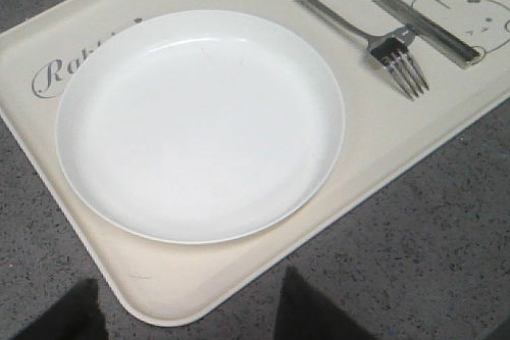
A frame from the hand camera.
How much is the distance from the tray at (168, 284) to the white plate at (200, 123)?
Roughly 11.5 cm.

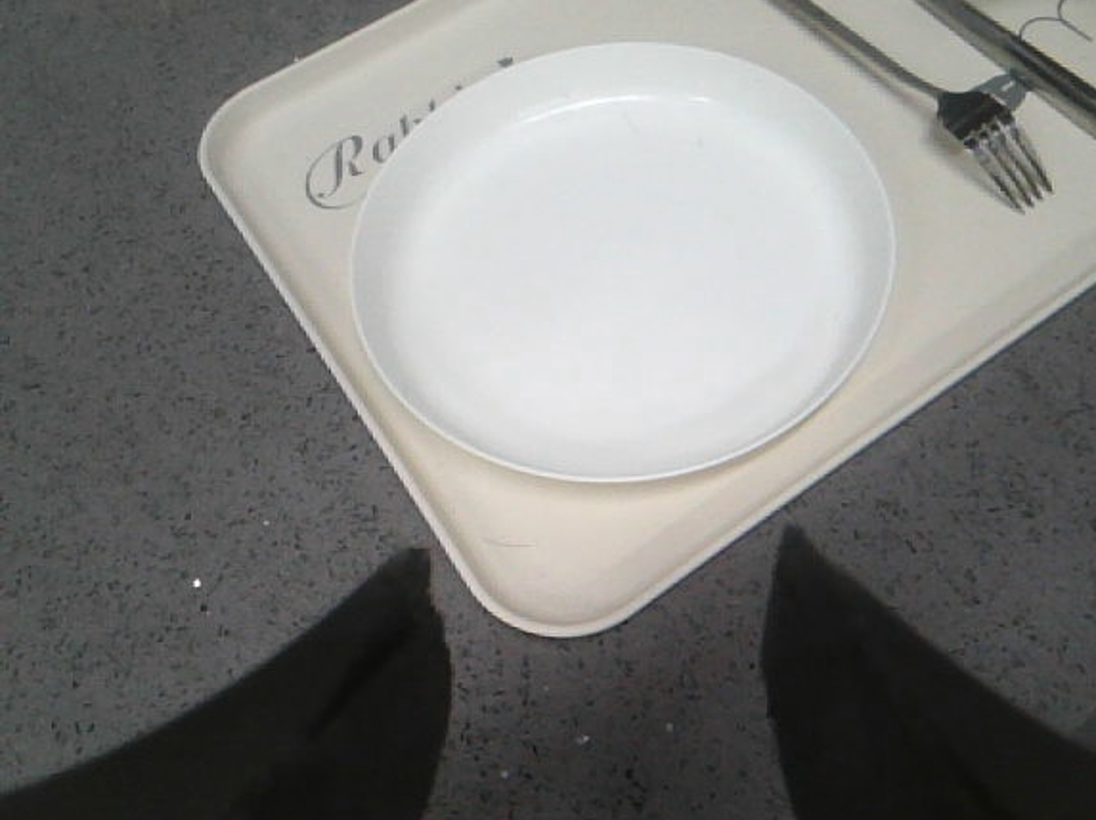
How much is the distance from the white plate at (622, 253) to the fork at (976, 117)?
Roughly 13.6 cm.

